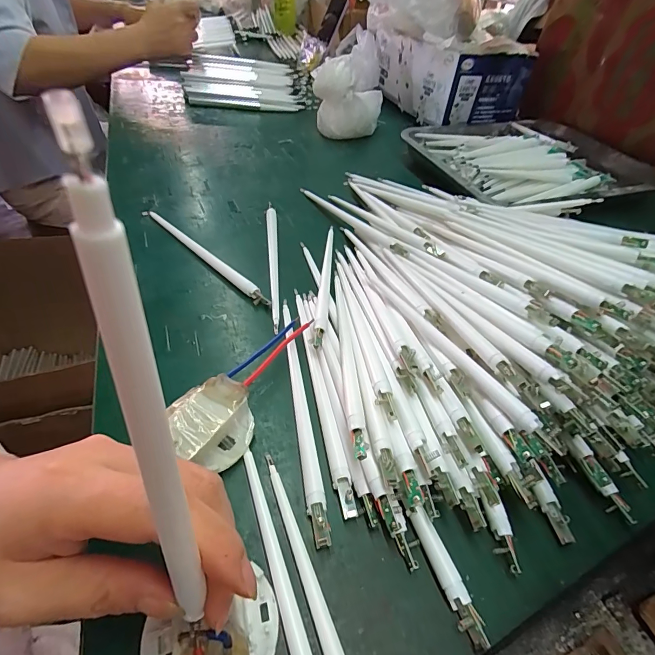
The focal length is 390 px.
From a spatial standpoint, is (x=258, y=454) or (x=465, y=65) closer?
(x=258, y=454)

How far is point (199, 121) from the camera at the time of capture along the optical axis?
651 millimetres

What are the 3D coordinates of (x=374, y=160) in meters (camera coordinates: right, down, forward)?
(0.074, -0.265, 0.615)

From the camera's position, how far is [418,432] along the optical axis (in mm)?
238

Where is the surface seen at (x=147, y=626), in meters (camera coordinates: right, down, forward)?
(-0.086, 0.142, 0.185)

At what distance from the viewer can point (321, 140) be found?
25.85 inches

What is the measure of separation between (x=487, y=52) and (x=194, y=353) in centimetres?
66.7

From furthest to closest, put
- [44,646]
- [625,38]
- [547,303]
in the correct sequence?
[625,38]
[44,646]
[547,303]

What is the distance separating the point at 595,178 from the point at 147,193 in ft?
1.827

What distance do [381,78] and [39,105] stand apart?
0.735 metres

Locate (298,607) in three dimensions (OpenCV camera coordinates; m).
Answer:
(-0.015, 0.145, 0.201)

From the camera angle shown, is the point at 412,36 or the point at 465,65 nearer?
the point at 465,65

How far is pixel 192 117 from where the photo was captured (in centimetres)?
65.9

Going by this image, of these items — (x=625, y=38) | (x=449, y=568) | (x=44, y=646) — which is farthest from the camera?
(x=625, y=38)

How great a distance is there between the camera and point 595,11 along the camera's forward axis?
606 mm

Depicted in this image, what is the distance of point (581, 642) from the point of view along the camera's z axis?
19.1 centimetres

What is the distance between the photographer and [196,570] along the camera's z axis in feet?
0.443

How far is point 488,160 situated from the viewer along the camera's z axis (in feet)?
1.739

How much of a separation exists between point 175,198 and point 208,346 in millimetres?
247

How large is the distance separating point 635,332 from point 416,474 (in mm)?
183

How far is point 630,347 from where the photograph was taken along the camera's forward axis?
266 mm

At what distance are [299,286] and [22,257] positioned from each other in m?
0.859

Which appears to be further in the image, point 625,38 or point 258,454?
point 625,38
